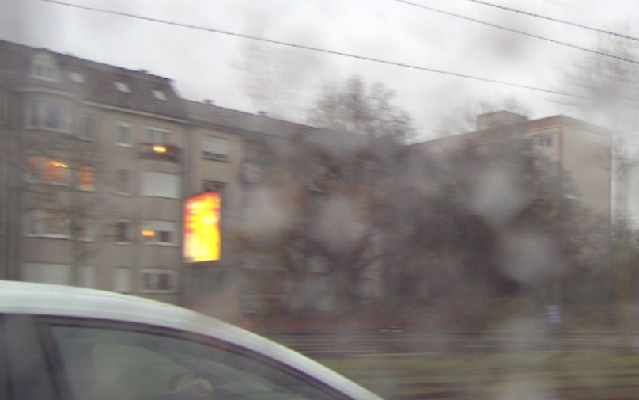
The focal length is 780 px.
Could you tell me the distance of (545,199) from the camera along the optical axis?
1565 inches

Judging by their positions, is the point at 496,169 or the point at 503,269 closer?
the point at 496,169

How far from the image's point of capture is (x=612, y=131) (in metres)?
20.9

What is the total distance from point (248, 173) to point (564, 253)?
916 inches

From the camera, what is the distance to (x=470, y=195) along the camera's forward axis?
4016 centimetres

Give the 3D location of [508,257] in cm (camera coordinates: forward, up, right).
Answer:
(4143, -294, 1019)

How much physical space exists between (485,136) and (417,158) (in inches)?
154

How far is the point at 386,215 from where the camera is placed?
39063mm

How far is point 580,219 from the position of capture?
40.5 meters

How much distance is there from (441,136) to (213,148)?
22.0m

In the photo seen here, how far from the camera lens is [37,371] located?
203 centimetres

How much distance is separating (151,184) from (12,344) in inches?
1912

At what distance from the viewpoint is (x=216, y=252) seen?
98.3 feet

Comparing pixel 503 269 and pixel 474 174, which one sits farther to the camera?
pixel 503 269

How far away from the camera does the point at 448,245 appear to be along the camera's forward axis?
39662 millimetres

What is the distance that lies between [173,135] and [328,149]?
21.4m

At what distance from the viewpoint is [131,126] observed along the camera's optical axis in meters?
50.1

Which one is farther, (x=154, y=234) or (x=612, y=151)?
(x=154, y=234)

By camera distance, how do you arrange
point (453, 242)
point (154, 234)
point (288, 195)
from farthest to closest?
point (154, 234), point (453, 242), point (288, 195)

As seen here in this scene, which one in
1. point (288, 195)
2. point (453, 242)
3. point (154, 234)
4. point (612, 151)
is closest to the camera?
point (612, 151)

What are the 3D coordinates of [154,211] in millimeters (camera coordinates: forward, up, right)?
(49353, -738, -10164)

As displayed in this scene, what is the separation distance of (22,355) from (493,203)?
3962 centimetres

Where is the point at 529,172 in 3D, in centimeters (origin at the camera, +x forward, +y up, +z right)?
(3525, 119, 957)
